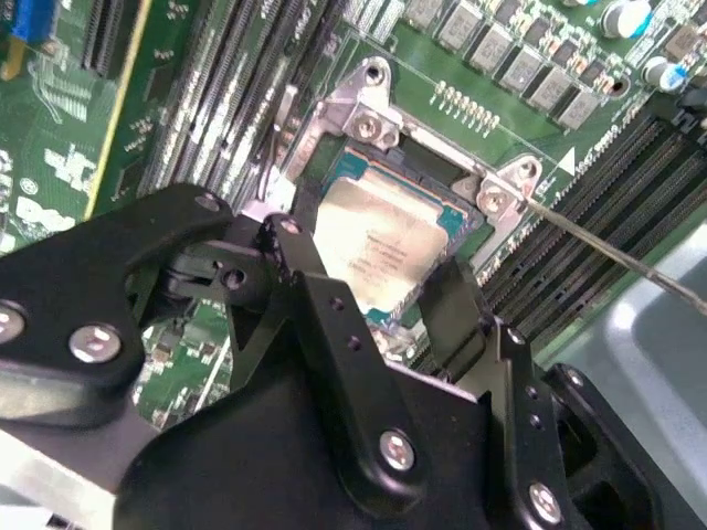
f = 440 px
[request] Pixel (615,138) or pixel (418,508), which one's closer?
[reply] pixel (418,508)
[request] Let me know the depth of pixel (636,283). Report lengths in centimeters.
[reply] approx. 16 centimetres
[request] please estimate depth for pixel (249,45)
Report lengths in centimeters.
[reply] approx. 12 centimetres
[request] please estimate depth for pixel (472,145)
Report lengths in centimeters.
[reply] approx. 13 centimetres
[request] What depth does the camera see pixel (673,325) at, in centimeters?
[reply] approx. 14 centimetres
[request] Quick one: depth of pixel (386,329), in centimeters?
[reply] approx. 17 centimetres
